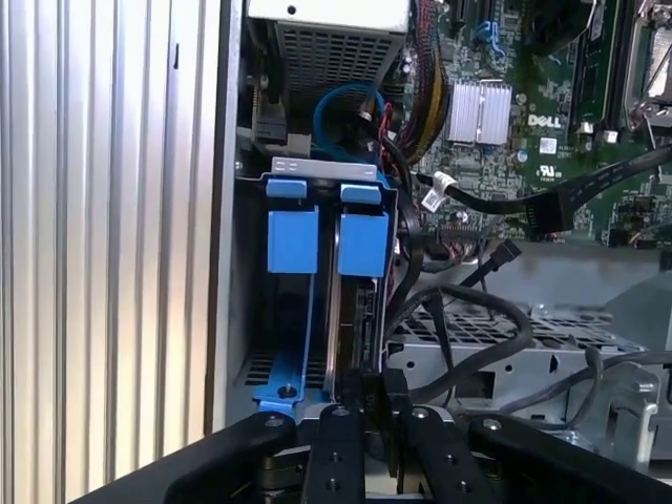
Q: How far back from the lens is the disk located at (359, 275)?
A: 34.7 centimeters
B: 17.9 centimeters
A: B
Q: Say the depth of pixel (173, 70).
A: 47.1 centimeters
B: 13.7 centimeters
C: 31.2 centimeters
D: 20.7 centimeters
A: C
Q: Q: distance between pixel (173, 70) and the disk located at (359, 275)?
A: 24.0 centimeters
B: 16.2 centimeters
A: A
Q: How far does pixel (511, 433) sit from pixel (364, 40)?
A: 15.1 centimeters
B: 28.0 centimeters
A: A
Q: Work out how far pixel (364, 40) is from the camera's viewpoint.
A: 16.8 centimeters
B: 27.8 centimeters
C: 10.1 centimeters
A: A
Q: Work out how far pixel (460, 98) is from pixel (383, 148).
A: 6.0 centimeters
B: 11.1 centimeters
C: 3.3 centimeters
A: B
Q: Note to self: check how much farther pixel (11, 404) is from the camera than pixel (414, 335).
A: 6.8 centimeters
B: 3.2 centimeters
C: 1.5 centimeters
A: A
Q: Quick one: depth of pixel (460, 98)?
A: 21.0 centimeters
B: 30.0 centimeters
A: B
